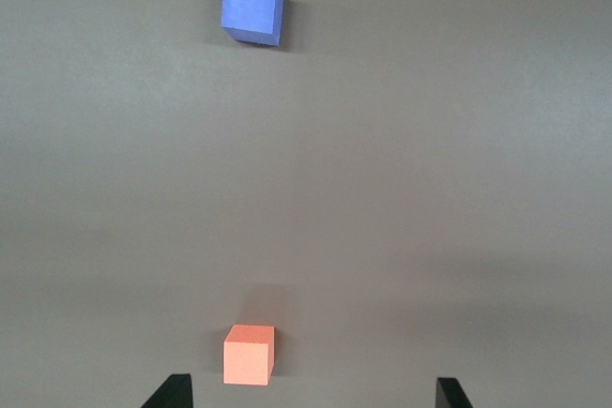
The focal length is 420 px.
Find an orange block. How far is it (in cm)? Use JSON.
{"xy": [248, 354], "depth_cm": 56.2}
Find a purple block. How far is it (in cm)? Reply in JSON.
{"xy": [254, 8], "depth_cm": 48.0}
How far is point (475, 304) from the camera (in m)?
0.616
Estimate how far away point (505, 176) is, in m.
0.579
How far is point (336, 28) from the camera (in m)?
0.534
